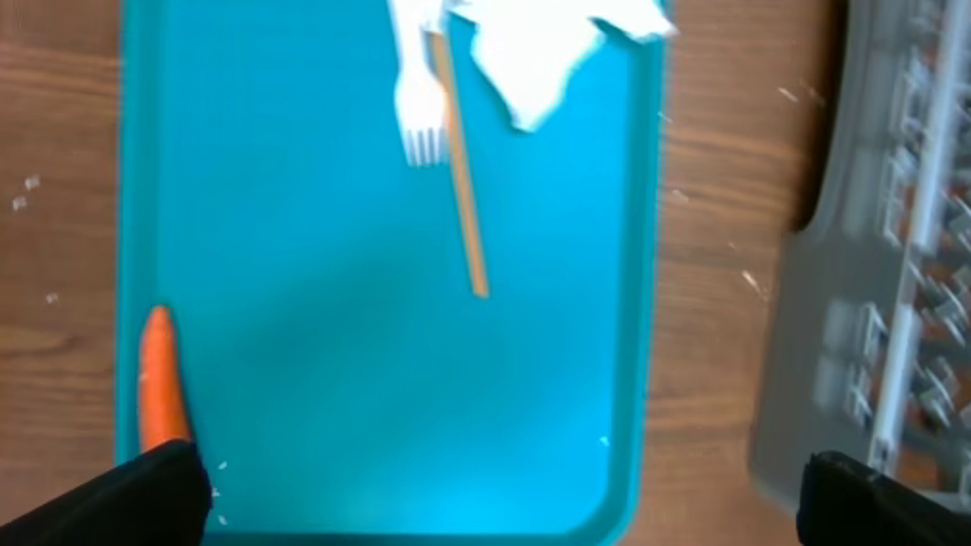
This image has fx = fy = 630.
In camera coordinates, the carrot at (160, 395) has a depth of 34.5 cm.
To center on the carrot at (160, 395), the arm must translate left.
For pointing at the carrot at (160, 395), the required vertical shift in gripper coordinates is down.
